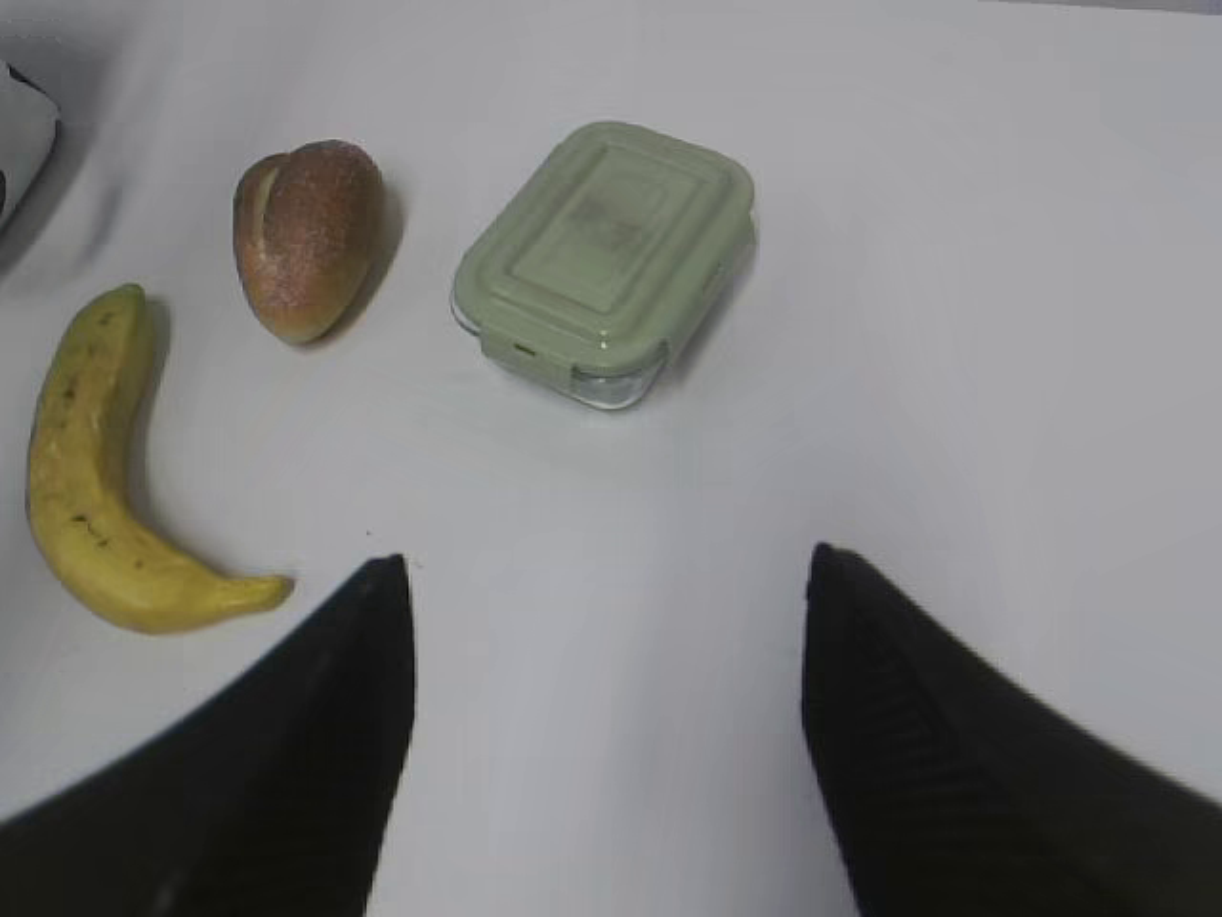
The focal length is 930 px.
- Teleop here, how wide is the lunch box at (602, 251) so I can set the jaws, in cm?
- 10.6 cm
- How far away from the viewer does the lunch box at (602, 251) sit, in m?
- 0.411 m
